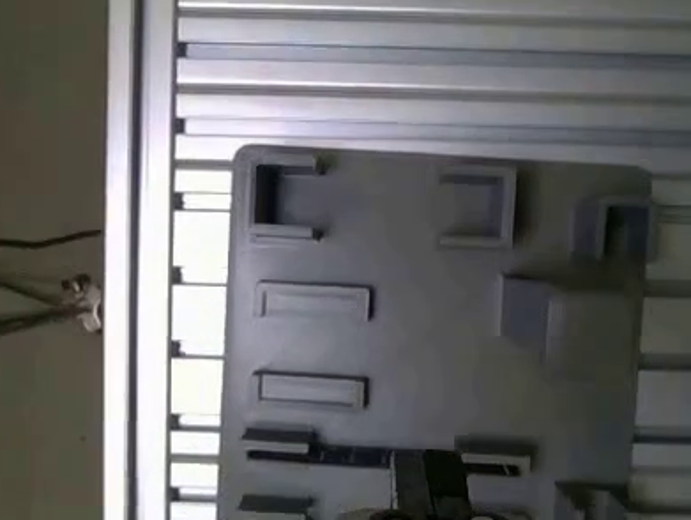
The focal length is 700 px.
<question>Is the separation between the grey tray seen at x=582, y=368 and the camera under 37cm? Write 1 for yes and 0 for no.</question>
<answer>1</answer>
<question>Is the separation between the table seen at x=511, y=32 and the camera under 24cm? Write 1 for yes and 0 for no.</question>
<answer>0</answer>
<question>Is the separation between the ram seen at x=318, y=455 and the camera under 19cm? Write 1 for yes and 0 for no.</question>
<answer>0</answer>
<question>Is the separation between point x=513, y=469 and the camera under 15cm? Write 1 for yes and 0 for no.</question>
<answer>0</answer>
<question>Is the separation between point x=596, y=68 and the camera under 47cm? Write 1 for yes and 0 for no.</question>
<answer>1</answer>
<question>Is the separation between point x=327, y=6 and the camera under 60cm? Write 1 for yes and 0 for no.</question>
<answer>1</answer>
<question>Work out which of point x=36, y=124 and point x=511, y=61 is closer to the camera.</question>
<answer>point x=511, y=61</answer>
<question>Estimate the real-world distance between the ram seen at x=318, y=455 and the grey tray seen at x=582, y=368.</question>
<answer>17.1cm</answer>
